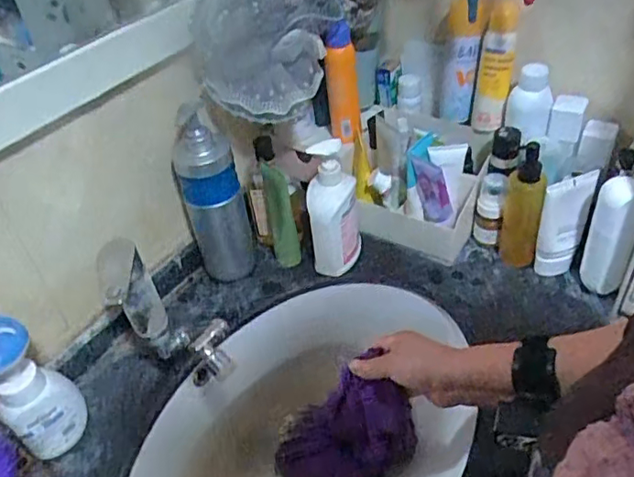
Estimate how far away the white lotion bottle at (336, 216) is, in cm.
79.2
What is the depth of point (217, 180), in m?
0.75
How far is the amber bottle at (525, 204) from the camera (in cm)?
76.3
